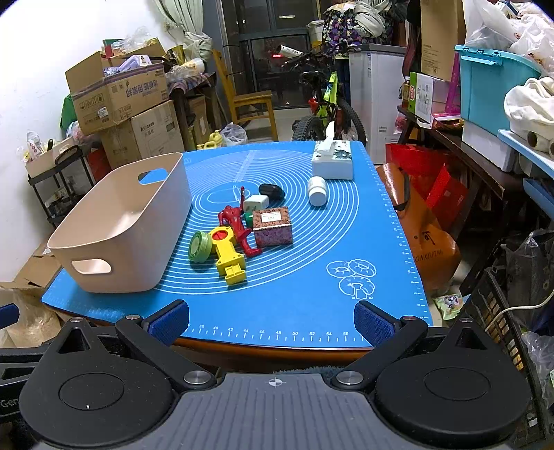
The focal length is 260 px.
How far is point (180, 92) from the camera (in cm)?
122.2
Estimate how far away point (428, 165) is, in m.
1.003
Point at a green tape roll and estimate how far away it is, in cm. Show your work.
Pixel: (200, 246)
Edge pixels: (198, 264), (202, 230)
Span in pixels = sqrt((202 - 198)**2 + (264 - 230)**2) = 34 px
Actual span ~ 5.2 cm
Distance = focal length * actual span / span in pixels = 260 * 5.2 / 34 = 39.8 cm
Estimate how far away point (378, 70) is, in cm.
119.9
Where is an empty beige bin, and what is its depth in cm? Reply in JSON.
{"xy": [121, 235], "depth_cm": 28.5}
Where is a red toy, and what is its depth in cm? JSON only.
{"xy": [237, 223], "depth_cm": 42.3}
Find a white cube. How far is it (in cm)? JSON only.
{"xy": [255, 201], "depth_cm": 46.5}
